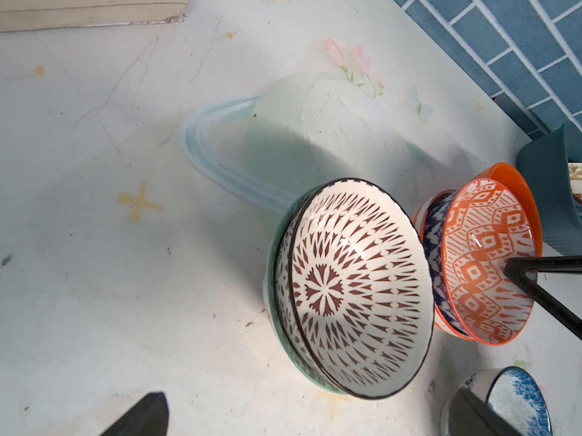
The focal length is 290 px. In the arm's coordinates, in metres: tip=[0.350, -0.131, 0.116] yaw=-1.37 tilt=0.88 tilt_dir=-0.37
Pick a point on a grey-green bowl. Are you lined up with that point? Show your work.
Grey-green bowl: at (271, 285)
Where the gripper would land, going straight down: (213, 352)
Offset right in the picture ≈ 0.010 m
Offset up in the picture ≈ 0.036 m
Picture right, in the arm's axes = (cos(yaw), sin(yaw)) = (cos(-1.37), sin(-1.37)) = (0.199, -0.980)
Picture up, in the arm's axes = (-sin(yaw), cos(yaw)) = (0.980, 0.199)
Move = offset right · picture right + offset up · picture up = 0.010 · (0.199, -0.980) + 0.036 · (0.980, 0.199) = (0.037, -0.003) m
New position = tip + move = (0.350, -0.131) + (0.037, -0.003) = (0.387, -0.134) m
Distance to move = √(0.037² + (-0.003)²) = 0.037 m
Lined up (within 0.02 m)? 0.037 ≥ 0.02, so no
